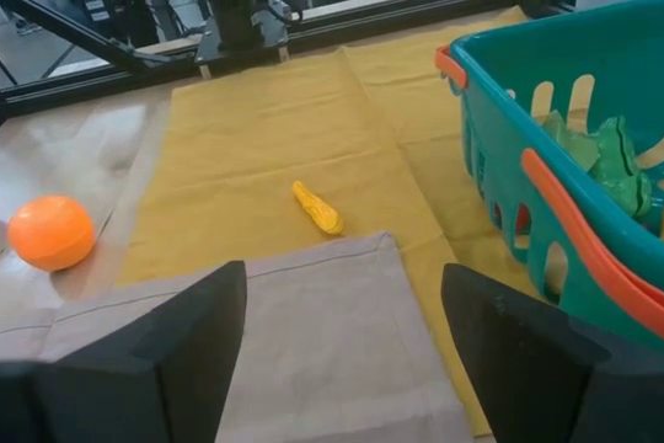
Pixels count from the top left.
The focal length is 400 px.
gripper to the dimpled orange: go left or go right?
left
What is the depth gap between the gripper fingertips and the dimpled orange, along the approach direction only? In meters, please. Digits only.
0.162
